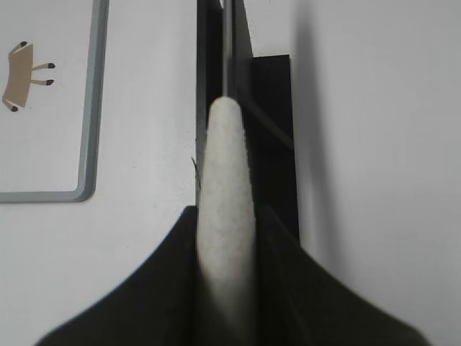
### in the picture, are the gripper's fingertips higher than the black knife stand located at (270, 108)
No.

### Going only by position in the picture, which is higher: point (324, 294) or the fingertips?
The fingertips.

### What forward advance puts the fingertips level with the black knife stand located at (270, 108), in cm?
17.7 centimeters.

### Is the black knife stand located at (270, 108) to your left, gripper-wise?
No.

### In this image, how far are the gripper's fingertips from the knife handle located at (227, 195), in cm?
2.8 centimeters.

